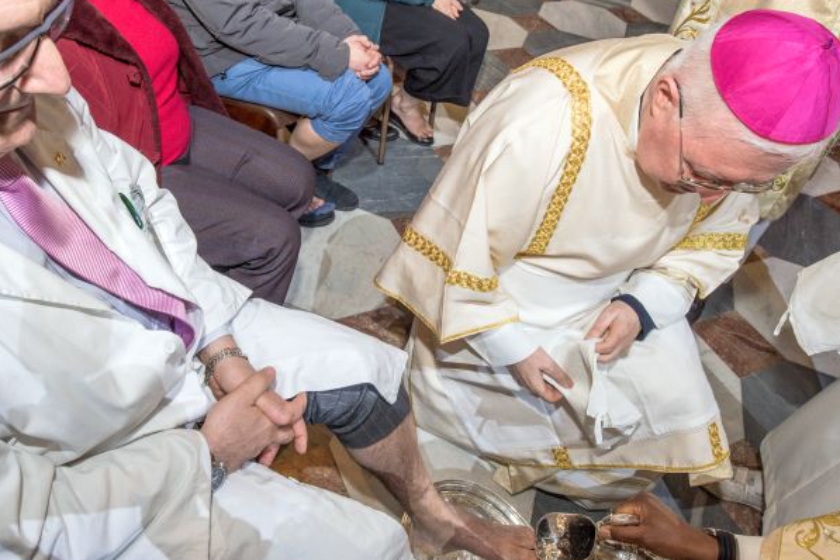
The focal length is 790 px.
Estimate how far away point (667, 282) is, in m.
1.116
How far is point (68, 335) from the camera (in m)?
0.754
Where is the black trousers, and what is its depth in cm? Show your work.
Location: (242, 201)
Opposite edges: (203, 109), (283, 303)
Size in pixels = sqrt((283 - 203)^2 + (303 - 109)^2) = 210 px
Real size: about 33.2 cm
Distance = focal length * real size / size in pixels = 790 * 33.2 / 210 = 124.9 cm
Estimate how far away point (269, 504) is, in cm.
83.9
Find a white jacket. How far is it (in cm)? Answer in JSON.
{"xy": [6, 391], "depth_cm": 72.6}
